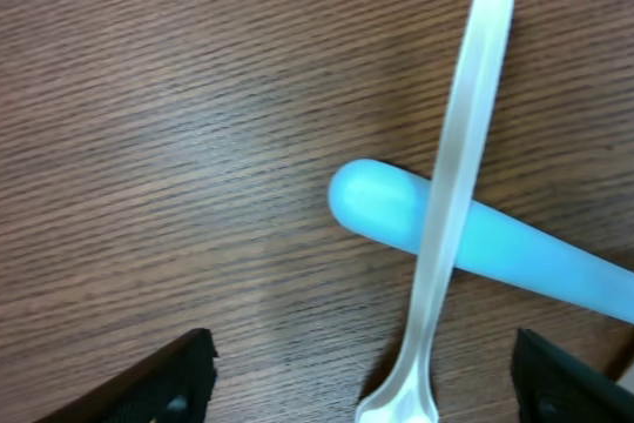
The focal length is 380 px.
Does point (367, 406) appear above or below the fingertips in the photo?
below
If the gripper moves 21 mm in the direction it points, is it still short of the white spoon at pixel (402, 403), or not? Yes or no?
no
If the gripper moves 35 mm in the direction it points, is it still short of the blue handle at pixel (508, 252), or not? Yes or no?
no
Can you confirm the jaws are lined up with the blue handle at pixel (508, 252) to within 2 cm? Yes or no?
no
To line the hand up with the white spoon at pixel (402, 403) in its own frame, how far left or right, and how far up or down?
right 0.012 m, down 0.034 m
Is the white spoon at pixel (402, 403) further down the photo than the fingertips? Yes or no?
yes
